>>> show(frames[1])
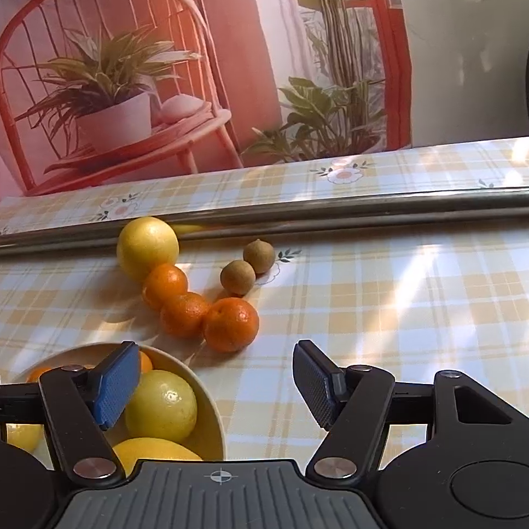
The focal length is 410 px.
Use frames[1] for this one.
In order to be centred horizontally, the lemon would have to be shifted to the right.
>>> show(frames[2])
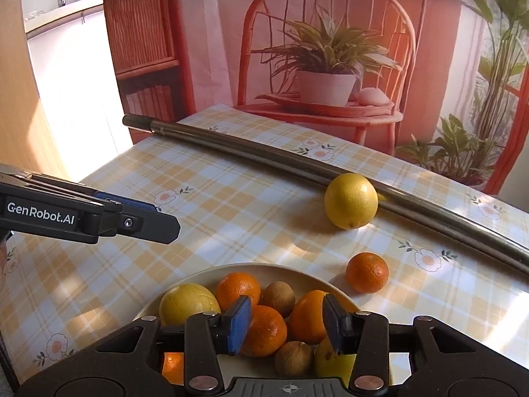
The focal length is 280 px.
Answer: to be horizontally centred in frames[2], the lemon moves left.
